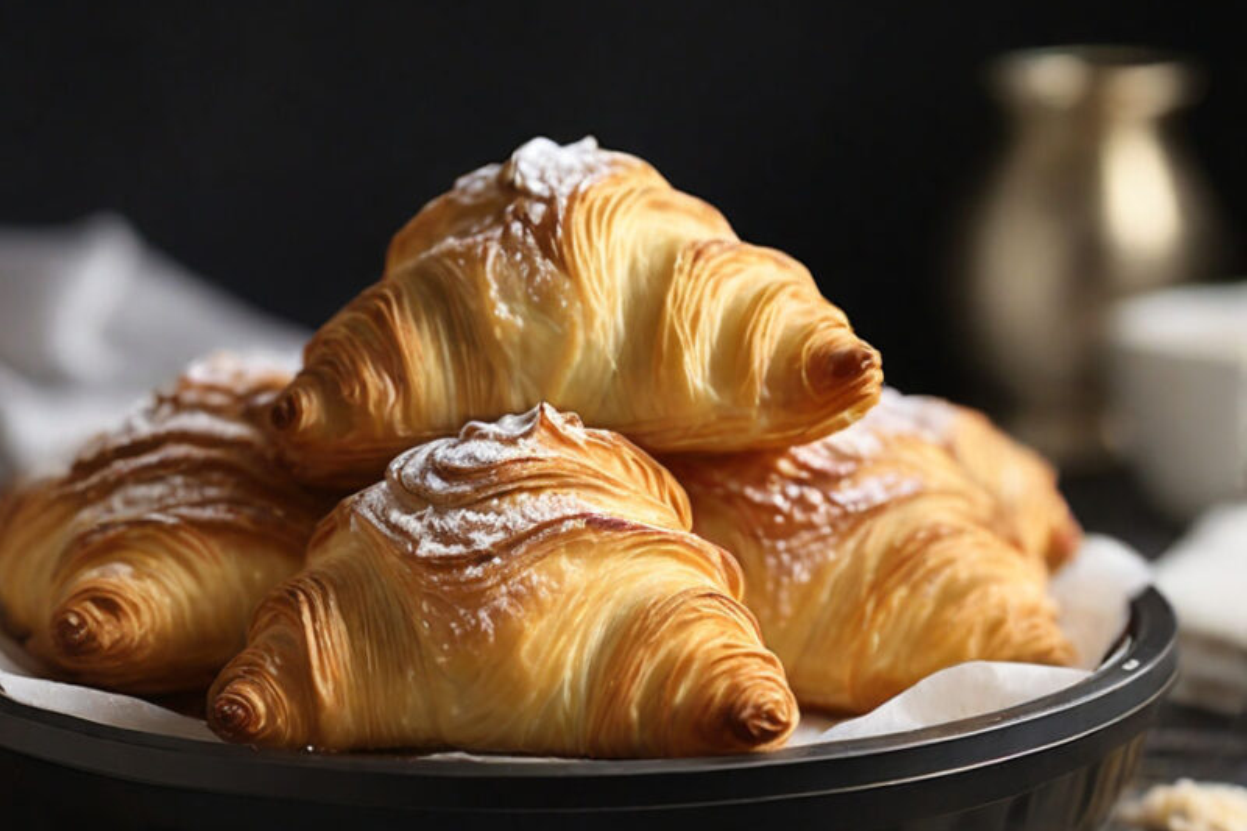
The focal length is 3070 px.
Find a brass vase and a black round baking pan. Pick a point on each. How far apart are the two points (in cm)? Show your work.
Brass vase: pixel (1077, 228), depth ≈ 113.4 cm
Black round baking pan: pixel (527, 819), depth ≈ 57.1 cm
Difference across the image ≈ 27.4 cm
Depth difference = 113.4 − 57.1 = 56.3 cm
Total distance = √(difference across the image² + depth difference²) = √(27.4² + 56.3²) = 62.6 cm
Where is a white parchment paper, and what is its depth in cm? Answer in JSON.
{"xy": [909, 710], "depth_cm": 61.5}
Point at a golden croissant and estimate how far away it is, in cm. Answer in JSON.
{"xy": [574, 325], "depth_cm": 62.2}
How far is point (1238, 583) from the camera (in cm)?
80.1
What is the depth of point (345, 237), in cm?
136.0
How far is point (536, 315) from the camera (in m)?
0.62
